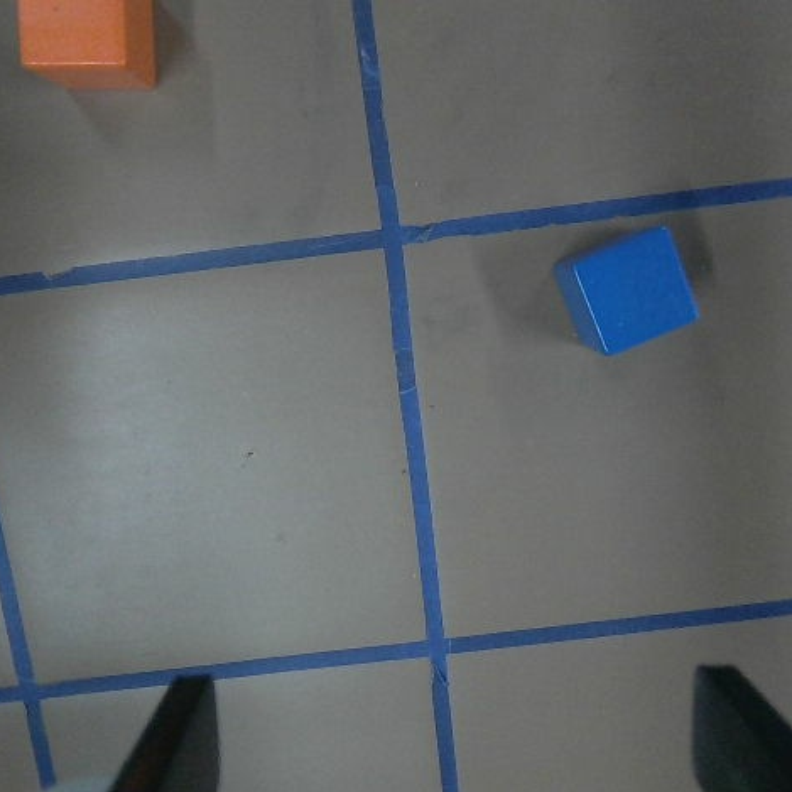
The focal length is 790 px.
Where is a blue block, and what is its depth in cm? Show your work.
Pixel: (627, 291)
Edge pixels: (571, 313), (685, 272)
Apparent span = sqrt((685 - 571)^2 + (313 - 272)^2) = 121 px
Real span: about 5.9 cm
Distance = focal length * real span / apparent span = 790 * 5.9 / 121 = 38.5 cm
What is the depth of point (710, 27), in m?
0.41
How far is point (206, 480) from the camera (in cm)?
44.9
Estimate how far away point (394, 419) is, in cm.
44.3
